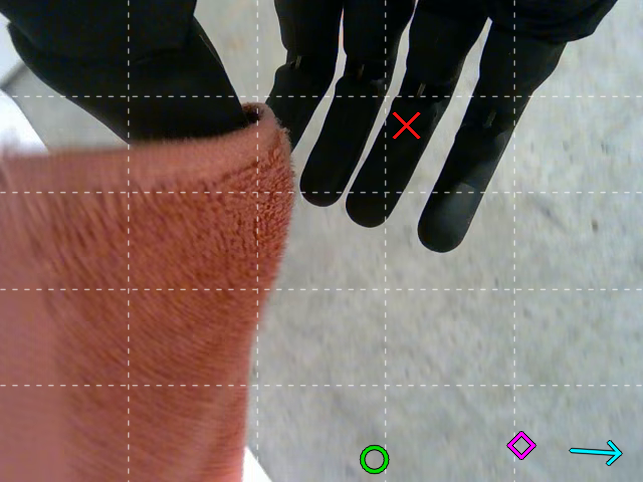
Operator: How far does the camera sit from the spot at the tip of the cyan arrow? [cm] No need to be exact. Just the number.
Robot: 47
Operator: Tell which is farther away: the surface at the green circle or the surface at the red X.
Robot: surface at the green circle
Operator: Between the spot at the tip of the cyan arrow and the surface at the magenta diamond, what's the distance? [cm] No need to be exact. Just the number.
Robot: 10
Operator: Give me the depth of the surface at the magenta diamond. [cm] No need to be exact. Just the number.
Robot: 51
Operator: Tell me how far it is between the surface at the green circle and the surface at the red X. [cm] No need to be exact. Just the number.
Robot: 55
